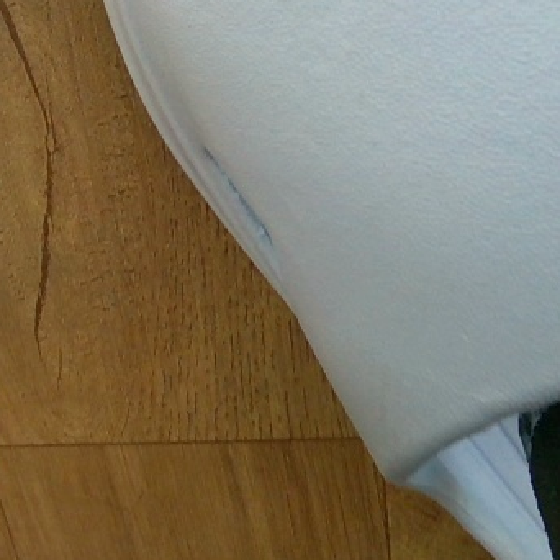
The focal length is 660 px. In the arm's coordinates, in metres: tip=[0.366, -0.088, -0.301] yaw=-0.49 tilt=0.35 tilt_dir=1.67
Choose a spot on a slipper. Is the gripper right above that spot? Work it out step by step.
Slipper: at (457, 136)
Spot straight below the gripper: (272, 306)
Gap right in the picture ≈ 0.024 m
Gap up in the picture ≈ 0.041 m
Picture right, in the arm's axes = (cos(yaw), sin(yaw)) = (cos(-0.49), sin(-0.49)) = (0.882, -0.471)
Picture up, in the arm's axes = (-sin(yaw), cos(yaw)) = (0.471, 0.882)
Move = gap right × picture right + gap up × picture up = 0.024 × (0.882, -0.471) + 0.041 × (0.471, 0.882) = (0.040, 0.025) m
Target = tip + move = (0.366, -0.088) + (0.040, 0.025) = (0.406, -0.063) m
Length of the move = √(0.040² + 0.025²) = 0.047 m
Lined up (within 0.02 m)? 0.047 ≥ 0.02, so no
